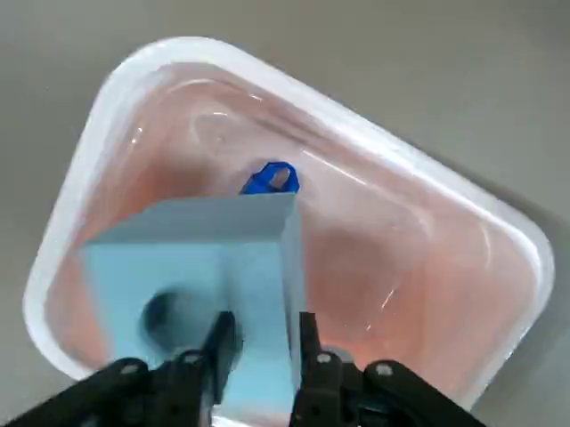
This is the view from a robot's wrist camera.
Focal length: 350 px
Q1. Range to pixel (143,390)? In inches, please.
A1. Approx. 4.0 in.

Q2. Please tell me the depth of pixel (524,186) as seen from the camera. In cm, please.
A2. Approx. 38.3 cm.

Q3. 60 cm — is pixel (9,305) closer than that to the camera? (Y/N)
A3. Y.

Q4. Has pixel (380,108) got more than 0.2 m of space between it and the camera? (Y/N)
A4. Y.

